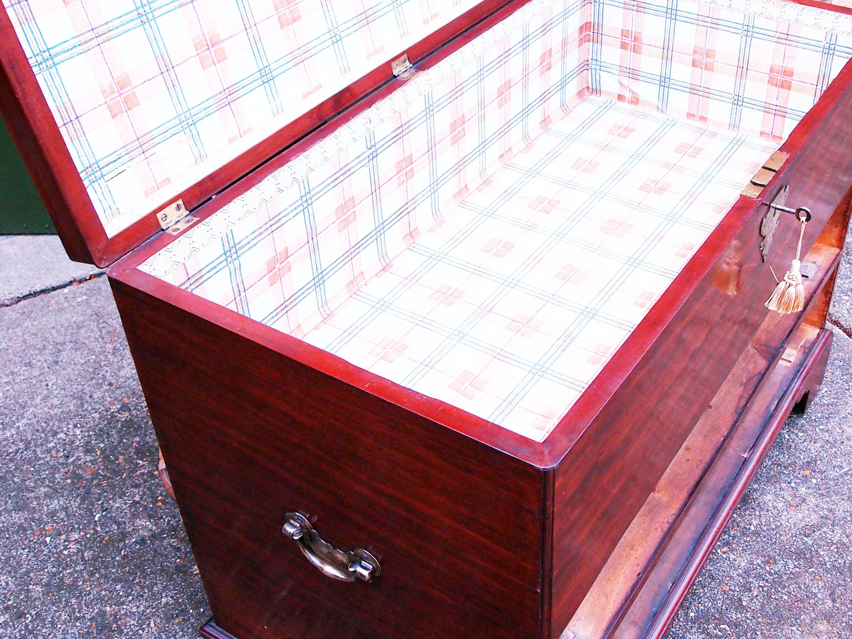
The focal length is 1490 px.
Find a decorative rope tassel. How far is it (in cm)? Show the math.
Location: (790, 286)
Edges: (782, 315), (807, 220)
Apparent size = √((807 − 782)² + (315 − 220)²) = 98 px
Actual size ≈ 14.3 cm
Depth = focal length × actual size ÷ apparent size = 1490 × 14.3 ÷ 98 = 217.4 cm
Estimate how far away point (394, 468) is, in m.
1.79
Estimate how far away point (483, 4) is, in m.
2.51
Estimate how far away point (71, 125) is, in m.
1.86
